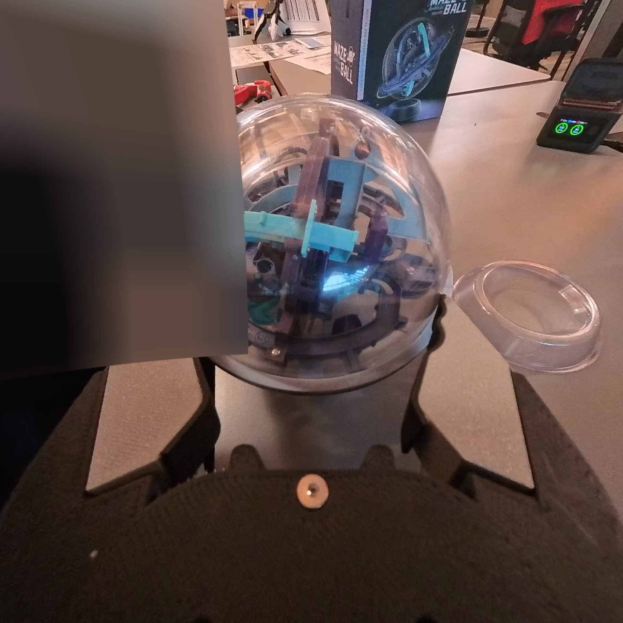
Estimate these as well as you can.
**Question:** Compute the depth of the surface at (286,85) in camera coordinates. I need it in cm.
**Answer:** Roughly 68.2 centimetres.

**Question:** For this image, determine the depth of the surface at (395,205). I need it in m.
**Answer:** 0.116 metres.

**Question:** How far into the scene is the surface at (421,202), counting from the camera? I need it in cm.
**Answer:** Estimated at 11.9 centimetres.

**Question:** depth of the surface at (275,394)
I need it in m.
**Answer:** 0.195 metres, roughly.

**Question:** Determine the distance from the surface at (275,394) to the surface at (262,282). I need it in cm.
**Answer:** Just about 11.3 centimetres.

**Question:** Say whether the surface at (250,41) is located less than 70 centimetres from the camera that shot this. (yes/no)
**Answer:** No.

